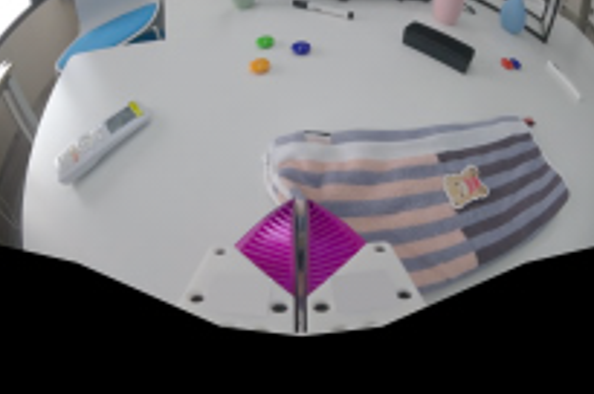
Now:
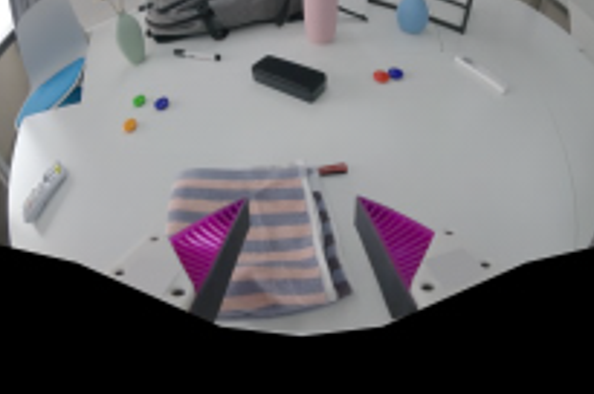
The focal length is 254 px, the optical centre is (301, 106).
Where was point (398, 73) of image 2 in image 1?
[517, 64]
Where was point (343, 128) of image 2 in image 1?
[495, 102]
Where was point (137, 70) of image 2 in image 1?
[245, 15]
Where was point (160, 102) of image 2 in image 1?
[298, 47]
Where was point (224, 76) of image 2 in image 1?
[366, 34]
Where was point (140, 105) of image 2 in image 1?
[267, 47]
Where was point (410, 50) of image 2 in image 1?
[516, 47]
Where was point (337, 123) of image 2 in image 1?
[489, 96]
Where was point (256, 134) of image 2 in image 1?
[425, 94]
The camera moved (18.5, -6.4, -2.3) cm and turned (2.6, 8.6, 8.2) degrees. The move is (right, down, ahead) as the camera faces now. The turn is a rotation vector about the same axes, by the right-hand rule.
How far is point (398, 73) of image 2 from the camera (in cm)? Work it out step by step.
Match in image 1: (517, 64)
Lens distortion: too large to triangulate
Depth by eye ~ 45.8 cm
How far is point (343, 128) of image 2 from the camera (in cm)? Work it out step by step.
Match in image 1: (495, 102)
Lens distortion: too large to triangulate
Depth by eye ~ 37.1 cm
